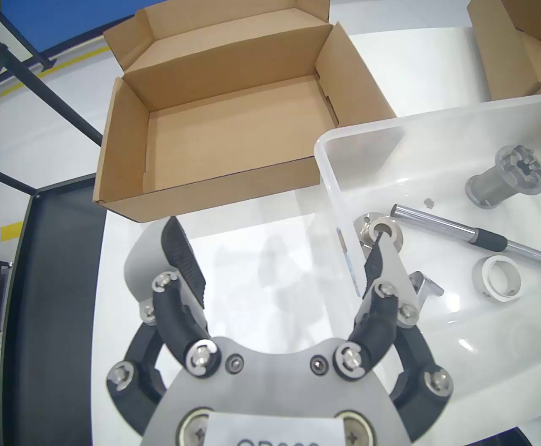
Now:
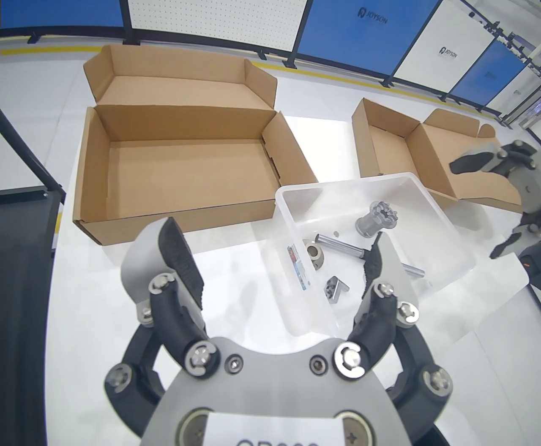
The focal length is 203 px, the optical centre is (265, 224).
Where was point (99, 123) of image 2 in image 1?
[132, 95]
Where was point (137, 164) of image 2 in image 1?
[173, 133]
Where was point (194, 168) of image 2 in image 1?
[229, 128]
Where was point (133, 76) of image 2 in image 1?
[170, 36]
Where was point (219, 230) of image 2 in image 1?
[255, 202]
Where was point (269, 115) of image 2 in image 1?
[322, 33]
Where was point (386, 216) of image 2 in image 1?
[527, 173]
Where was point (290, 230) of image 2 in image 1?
[334, 203]
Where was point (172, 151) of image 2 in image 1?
[207, 112]
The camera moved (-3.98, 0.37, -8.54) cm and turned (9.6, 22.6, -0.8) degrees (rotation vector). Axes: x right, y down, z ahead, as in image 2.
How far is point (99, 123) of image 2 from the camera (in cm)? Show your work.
In image 1: (132, 95)
Lens distortion: too large to triangulate
Estimated depth ≈ 30.7 cm
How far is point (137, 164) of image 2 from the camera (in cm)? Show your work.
In image 1: (173, 133)
Lens distortion: small
With the camera's turn undone = (173, 133) rotated by (-9.6, -22.6, 0.8) degrees = (62, 148)
Shift in x = 62 − 137 = -75 px
Pixels from centre = 62 − 265 = -203 px
Depth = (focal length × move right − pixels from centre × move ahead) / shift = (203 × (-3.98) − (-203) × (-8.54)) / (-75) = (-807.94 − 1733.62) / (-75) = -2541.56 / (-75) = 33.9 cm
